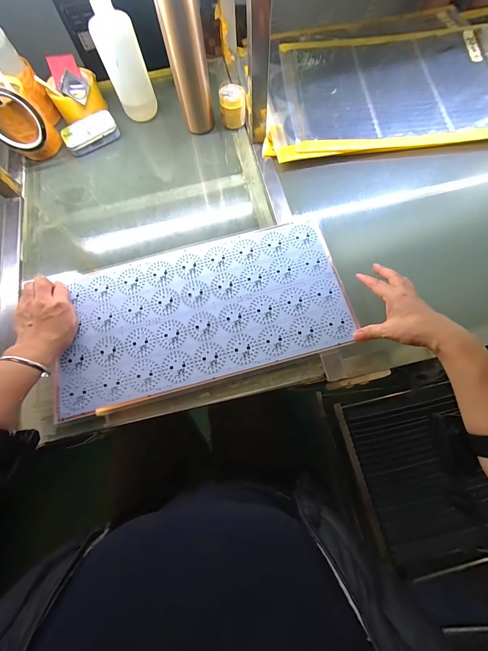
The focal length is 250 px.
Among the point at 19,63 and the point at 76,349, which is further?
the point at 19,63

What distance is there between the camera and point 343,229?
47.1cm

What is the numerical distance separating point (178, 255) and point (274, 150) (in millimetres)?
297

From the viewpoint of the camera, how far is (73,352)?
1.345ft

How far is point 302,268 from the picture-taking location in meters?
0.435

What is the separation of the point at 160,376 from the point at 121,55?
580mm

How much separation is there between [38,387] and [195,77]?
598 mm

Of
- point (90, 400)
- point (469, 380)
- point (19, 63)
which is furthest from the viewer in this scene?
point (19, 63)

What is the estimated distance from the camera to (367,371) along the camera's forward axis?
39.3 cm

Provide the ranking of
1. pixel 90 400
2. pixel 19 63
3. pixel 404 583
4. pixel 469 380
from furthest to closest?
pixel 404 583 → pixel 19 63 → pixel 90 400 → pixel 469 380

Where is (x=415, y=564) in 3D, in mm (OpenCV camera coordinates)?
(389, 543, 574)

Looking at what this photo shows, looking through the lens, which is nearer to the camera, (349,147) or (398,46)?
(349,147)

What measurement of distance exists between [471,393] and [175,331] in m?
0.389

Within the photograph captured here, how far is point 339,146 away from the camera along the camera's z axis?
507mm

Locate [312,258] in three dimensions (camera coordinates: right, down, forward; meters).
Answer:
(0.119, -0.116, 0.439)

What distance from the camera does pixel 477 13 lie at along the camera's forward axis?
0.650 m

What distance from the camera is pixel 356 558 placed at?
19.4 centimetres

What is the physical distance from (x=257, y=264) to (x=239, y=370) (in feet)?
0.612

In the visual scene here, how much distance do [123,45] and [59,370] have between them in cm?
57.7

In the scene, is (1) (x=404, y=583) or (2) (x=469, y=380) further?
(1) (x=404, y=583)

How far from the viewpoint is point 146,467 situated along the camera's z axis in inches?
19.99

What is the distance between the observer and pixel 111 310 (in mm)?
429

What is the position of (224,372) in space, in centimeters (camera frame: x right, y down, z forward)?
(-2.9, 7.3, 38.6)
